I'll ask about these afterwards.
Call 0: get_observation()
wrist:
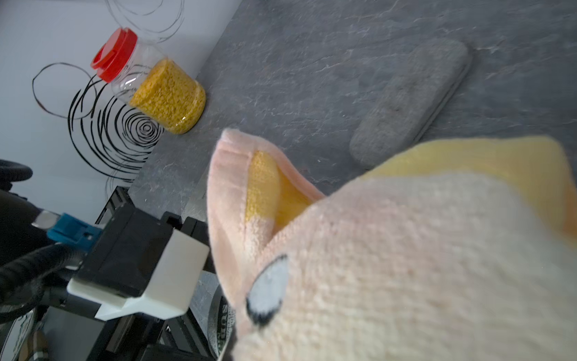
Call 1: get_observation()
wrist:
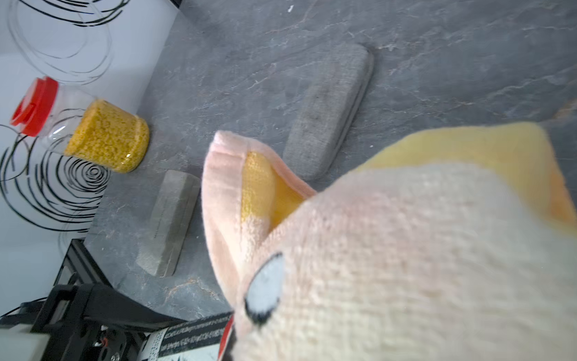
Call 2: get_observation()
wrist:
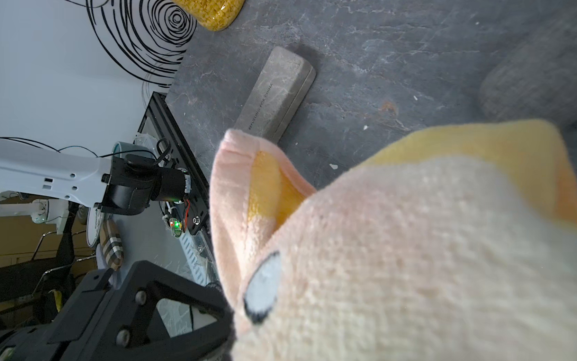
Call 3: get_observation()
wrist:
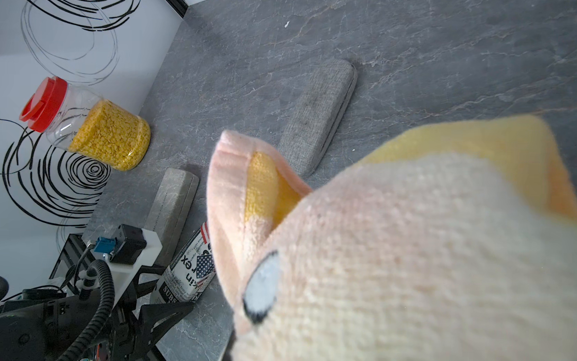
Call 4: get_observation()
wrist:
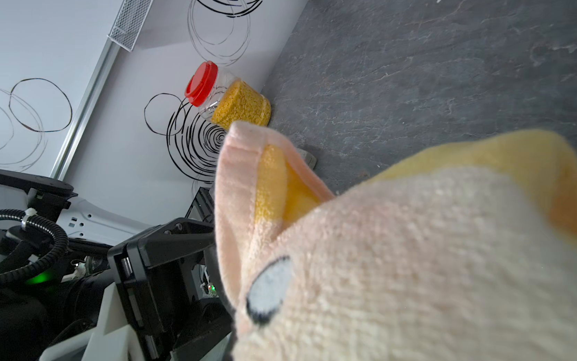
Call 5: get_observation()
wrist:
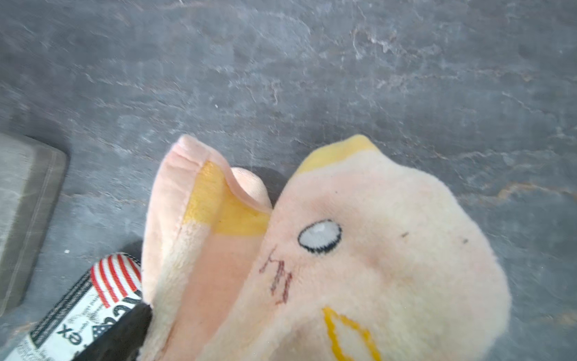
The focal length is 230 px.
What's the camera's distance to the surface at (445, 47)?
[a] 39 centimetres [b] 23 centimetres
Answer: [b]
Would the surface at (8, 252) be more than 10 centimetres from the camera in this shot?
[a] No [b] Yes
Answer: [b]
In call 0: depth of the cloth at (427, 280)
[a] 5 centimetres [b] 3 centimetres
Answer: [a]
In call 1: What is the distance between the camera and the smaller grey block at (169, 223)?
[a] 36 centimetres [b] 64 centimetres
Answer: [a]
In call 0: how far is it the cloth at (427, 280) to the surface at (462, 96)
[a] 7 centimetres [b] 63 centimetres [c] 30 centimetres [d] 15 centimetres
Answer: [c]
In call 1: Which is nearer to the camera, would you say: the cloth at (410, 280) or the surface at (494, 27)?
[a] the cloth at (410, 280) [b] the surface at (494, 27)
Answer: [a]
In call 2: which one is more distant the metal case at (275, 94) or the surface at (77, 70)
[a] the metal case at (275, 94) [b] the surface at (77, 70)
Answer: [b]
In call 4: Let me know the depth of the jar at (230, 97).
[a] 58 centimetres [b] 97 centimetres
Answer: [a]
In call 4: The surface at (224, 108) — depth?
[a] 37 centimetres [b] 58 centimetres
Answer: [b]
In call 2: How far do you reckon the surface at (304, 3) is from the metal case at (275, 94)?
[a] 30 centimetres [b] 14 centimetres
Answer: [b]
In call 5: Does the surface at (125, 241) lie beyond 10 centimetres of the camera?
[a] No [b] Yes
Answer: [b]
